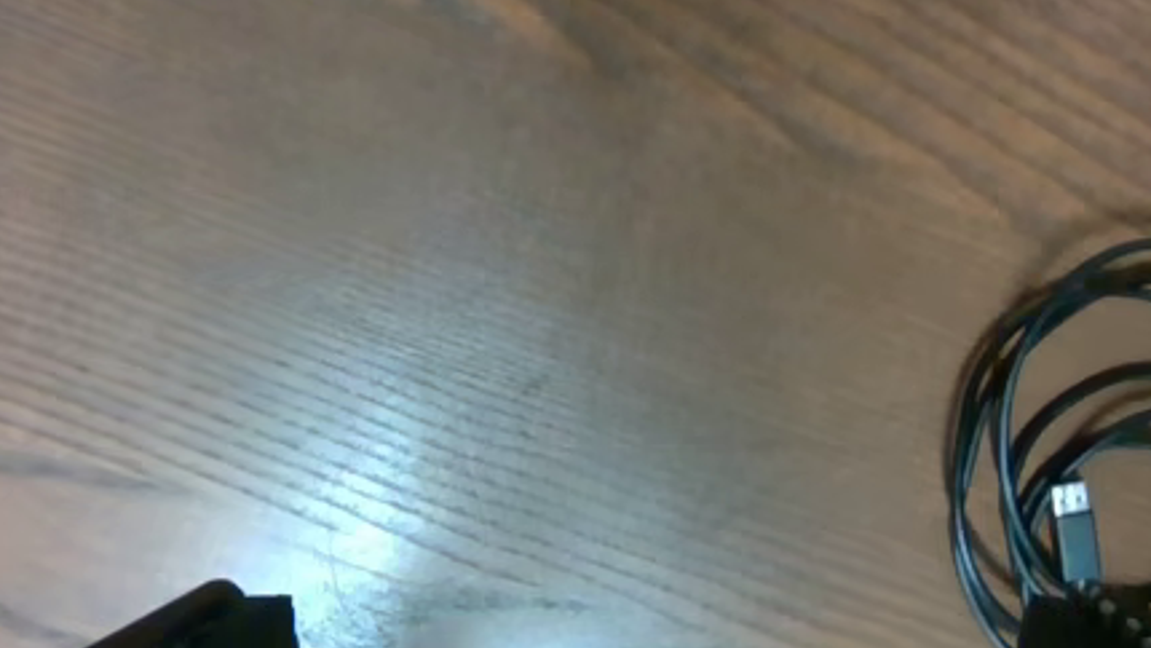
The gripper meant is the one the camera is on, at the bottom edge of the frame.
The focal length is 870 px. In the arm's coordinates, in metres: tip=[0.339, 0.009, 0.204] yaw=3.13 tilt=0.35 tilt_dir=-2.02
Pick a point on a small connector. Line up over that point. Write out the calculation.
Small connector: pixel (1074, 523)
Going straight down, the gripper lands at: (567, 337)
Error right in the image ≈ 0.190 m
Error up in the image ≈ -0.073 m
Image right, in the arm's axes = (cos(yaw), sin(yaw)) = (cos(3.13), sin(3.13)) = (-1.000, 0.012)
Image up, in the arm's axes = (-sin(yaw), cos(yaw)) = (-0.012, -1.000)
Move = error right × image right + error up × image up = 0.190 × (-1.000, 0.012) + (-0.073) × (-0.012, -1.000) = (-0.189, 0.075) m
New position = tip + move = (0.339, 0.009) + (-0.189, 0.075) = (0.150, 0.084) m
Length of the move = √((-0.189)² + 0.075²) = 0.203 m
Already lined up (within 0.02 m)? 0.203 ≥ 0.02, so no
